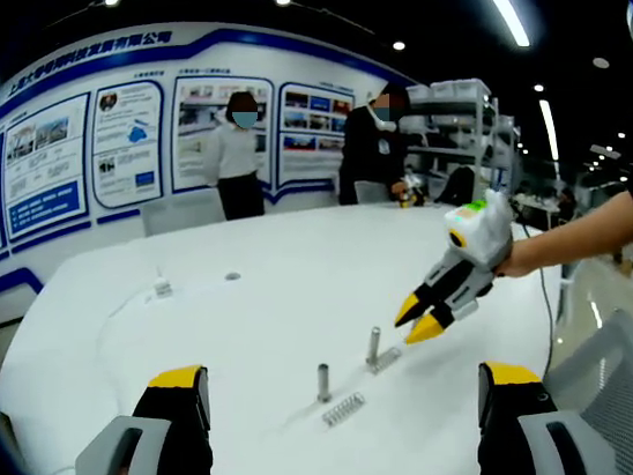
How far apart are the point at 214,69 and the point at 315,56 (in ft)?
3.681

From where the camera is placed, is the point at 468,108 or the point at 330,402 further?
the point at 468,108

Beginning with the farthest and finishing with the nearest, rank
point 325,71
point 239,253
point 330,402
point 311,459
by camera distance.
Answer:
point 325,71 → point 239,253 → point 330,402 → point 311,459

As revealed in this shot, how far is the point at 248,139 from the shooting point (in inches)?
65.85

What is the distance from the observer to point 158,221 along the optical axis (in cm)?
92.6

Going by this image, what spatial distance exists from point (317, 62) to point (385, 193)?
5.921ft

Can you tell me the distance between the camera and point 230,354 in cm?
31.0

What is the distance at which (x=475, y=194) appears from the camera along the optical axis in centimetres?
179.0

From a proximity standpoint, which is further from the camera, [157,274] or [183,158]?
[183,158]

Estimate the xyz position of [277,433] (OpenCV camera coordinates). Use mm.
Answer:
(-47, 203, 194)

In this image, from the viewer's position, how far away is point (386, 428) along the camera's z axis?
194 mm

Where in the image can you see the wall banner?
[84,60]

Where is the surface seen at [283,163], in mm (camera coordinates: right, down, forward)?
(-338, -742, 2372)

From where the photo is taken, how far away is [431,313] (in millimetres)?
254

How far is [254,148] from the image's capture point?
5.681ft

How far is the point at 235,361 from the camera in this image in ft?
0.977

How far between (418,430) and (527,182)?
478.9cm

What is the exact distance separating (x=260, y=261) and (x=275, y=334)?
11.89 inches
